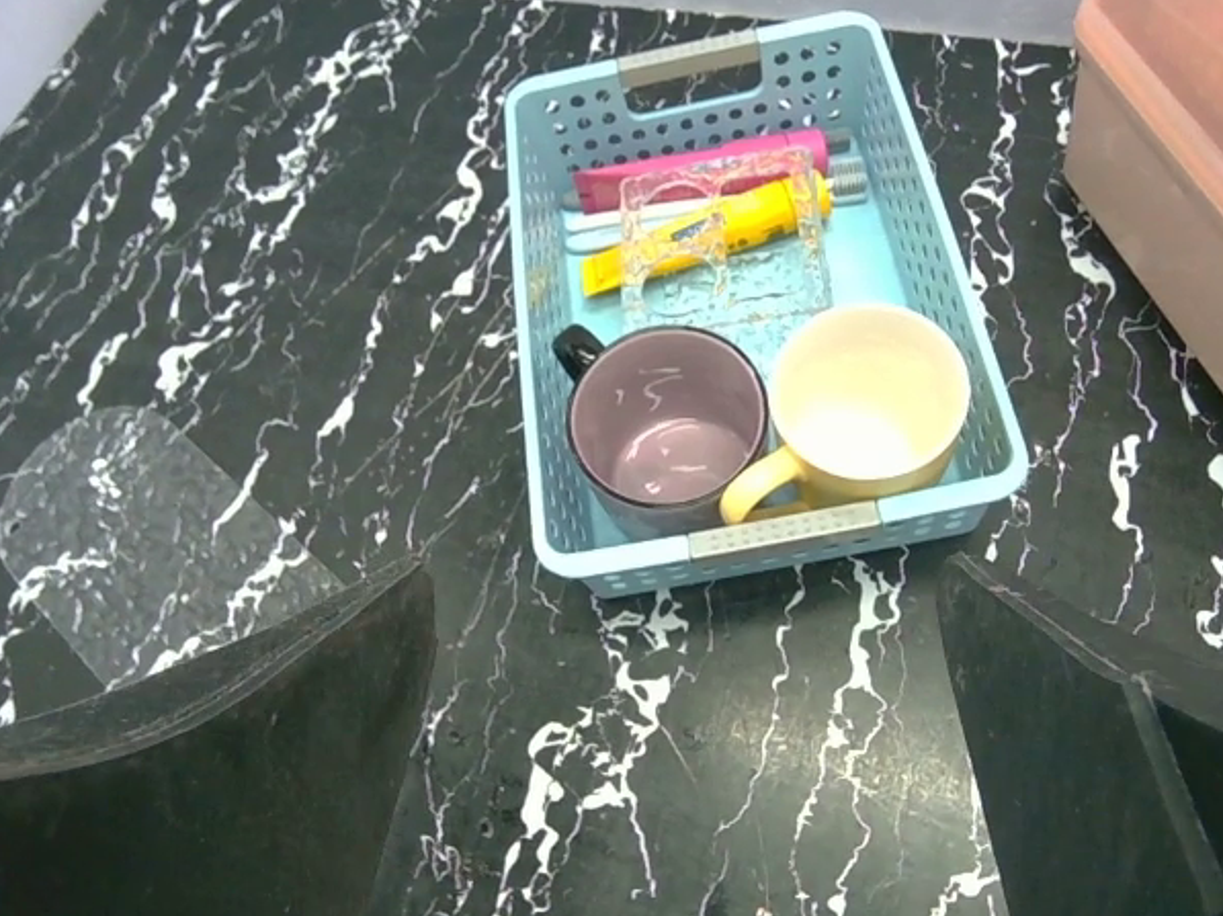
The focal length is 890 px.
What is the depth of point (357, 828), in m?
0.114
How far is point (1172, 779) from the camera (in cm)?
7.7
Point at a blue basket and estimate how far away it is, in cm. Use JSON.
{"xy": [828, 76], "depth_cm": 51.3}
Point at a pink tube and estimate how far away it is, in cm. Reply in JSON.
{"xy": [599, 183], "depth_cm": 51.6}
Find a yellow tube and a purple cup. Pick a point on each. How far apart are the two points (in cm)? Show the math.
Yellow tube: at (754, 214), depth ≈ 50.0 cm
Purple cup: at (664, 410), depth ≈ 45.5 cm
Gap in the image plane ≈ 12.3 cm
Depth gap = 50.0 - 45.5 = 4.5 cm
Straight-line distance = √(gap in the image plane² + depth gap²) = √(12.3² + 4.5²) = 13.1 cm
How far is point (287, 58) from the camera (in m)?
0.663
